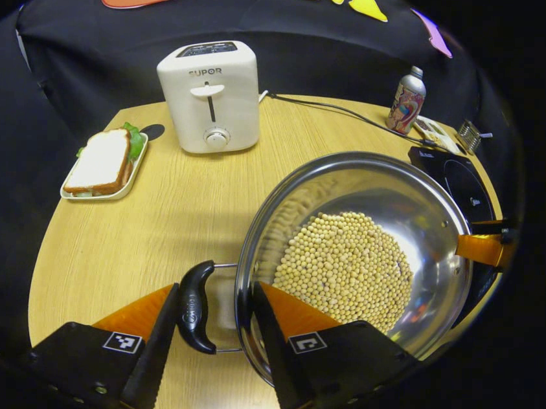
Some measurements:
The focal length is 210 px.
If you measured straight from the spot at pixel x=391, y=228 to the spot at pixel x=287, y=171 with a ruler, what would you get? In m, please.
roughly 0.157m
How far away from the viewer does the spot at pixel x=287, y=171 sit? In m, please.
roughly 0.269m
How far is the spot at pixel x=203, y=92 from where the picture was taken? In m, please.
roughly 0.180m
Tell me how far into the scene the spot at pixel x=391, y=228 sits, measured from the camera. In m, please.
roughly 0.221m
which one is more distant the spot at pixel x=296, y=193 or the spot at pixel x=190, y=115
the spot at pixel x=190, y=115
Where along the depth axis is the spot at pixel x=244, y=225, counting from the camera? In m, please.
roughly 0.218m
